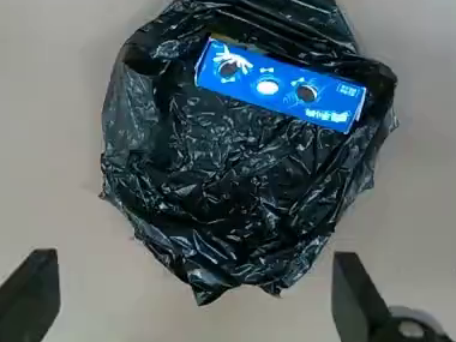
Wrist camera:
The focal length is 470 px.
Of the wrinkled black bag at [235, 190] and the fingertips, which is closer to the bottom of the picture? The fingertips are nearer the bottom of the picture than the wrinkled black bag at [235, 190].
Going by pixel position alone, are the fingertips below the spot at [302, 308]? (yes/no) No.
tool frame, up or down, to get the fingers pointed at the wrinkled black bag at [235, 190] You'd move down.
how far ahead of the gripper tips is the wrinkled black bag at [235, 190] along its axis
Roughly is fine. About 42 cm along the axis.
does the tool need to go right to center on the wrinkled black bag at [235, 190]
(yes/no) yes
